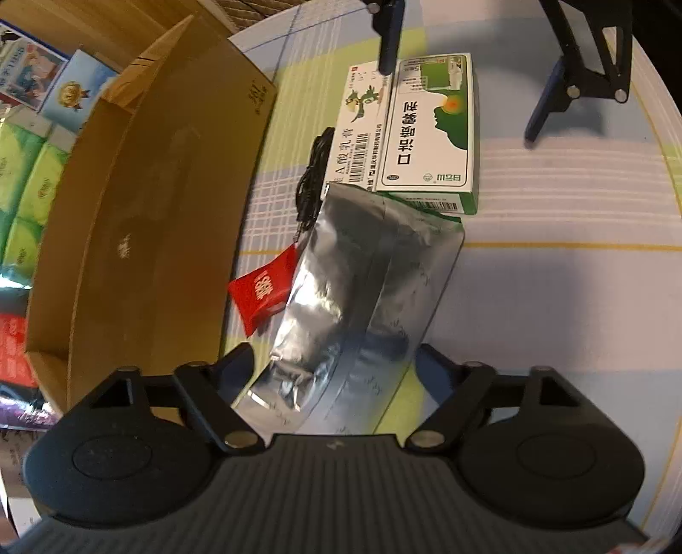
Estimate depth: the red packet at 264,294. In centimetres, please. 21.2
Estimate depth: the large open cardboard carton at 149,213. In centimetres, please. 18.5
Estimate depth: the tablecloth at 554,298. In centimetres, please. 14.8
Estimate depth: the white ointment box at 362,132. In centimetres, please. 19.0
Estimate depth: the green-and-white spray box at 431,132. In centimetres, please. 16.6
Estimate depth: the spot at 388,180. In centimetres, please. 17.3
